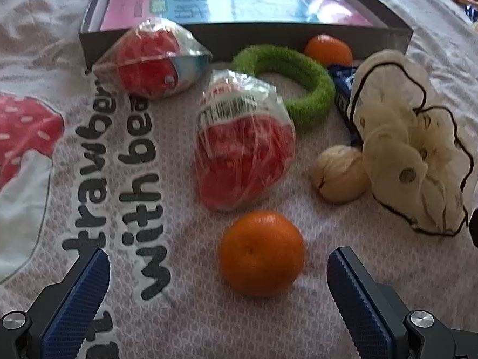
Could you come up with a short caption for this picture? Gripper above assorted items on printed fabric
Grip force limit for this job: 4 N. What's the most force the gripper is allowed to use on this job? 4 N
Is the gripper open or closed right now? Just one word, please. Open
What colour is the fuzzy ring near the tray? The fuzzy ring is green.
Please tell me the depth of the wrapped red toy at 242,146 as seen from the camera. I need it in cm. 15.8 cm
